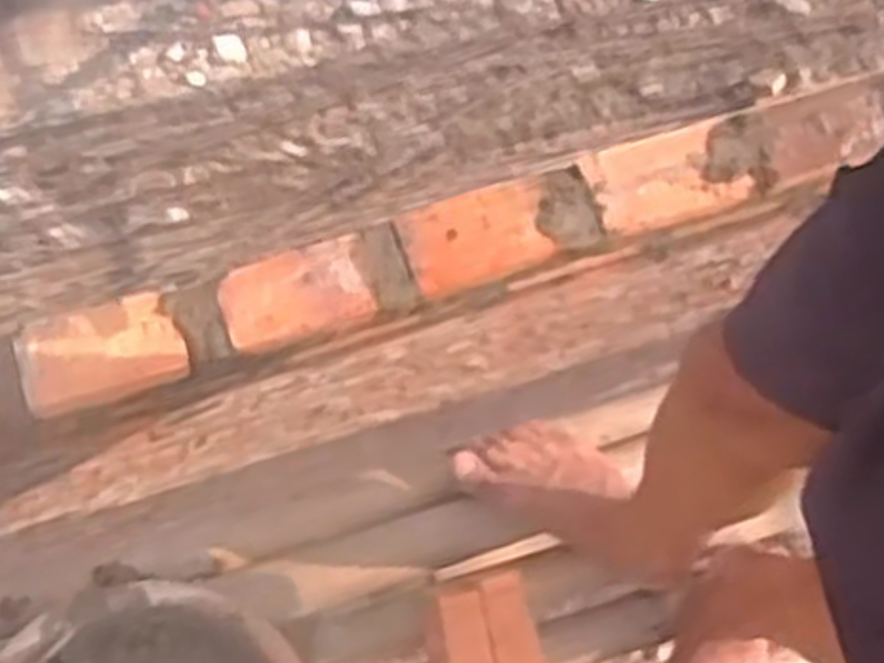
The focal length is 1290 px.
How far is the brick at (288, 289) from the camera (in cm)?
124.5
